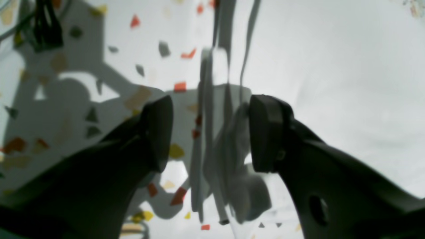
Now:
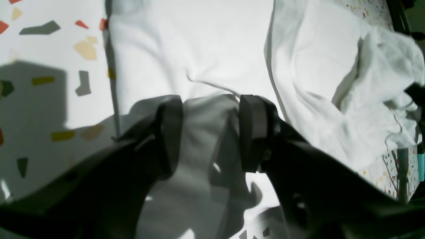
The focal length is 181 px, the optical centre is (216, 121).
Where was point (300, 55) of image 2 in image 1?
out of view
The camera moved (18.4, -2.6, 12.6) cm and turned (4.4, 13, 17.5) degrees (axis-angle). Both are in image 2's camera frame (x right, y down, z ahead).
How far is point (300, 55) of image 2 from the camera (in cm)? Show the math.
Match in image 1: out of view, so can't triangulate
Estimated depth ≈ 18.7 cm
